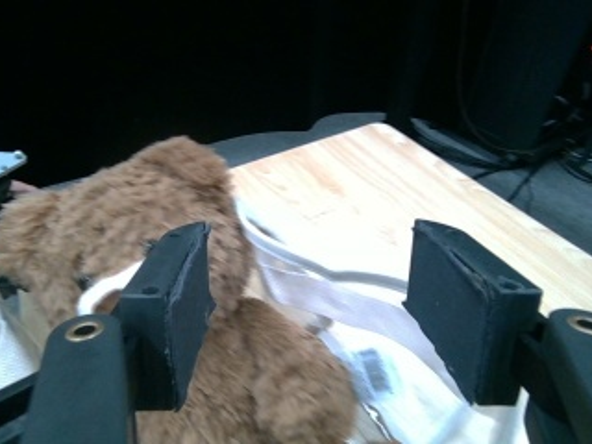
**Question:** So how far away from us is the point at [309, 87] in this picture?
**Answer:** ~162.7 centimeters

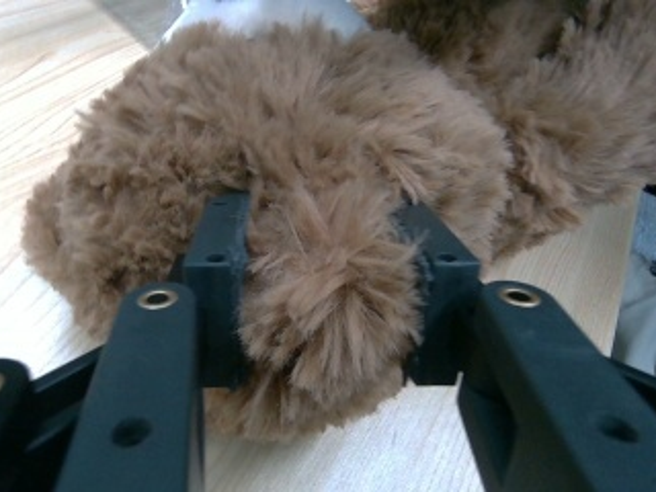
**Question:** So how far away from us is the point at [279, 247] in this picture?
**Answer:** ~9.0 centimeters

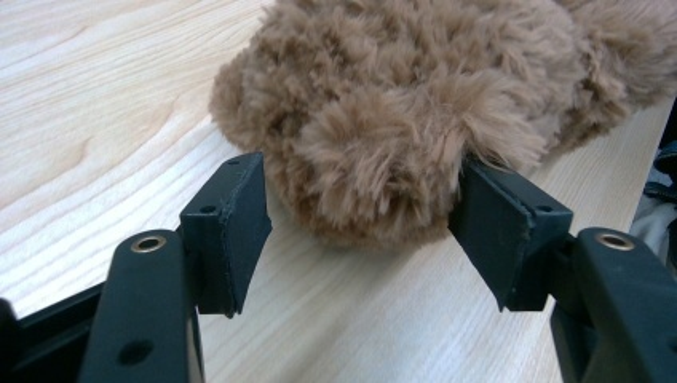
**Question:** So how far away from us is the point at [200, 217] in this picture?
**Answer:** ~7.5 centimeters

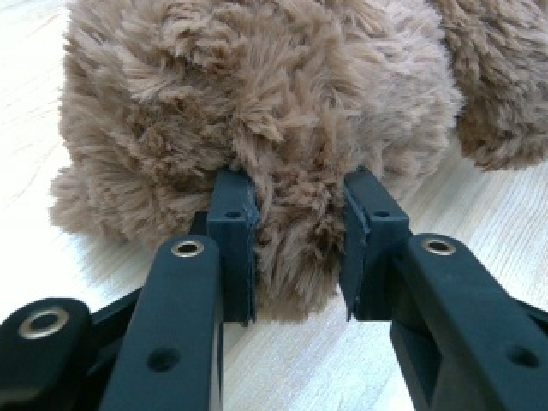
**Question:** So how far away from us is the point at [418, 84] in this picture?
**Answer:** ~11.8 centimeters

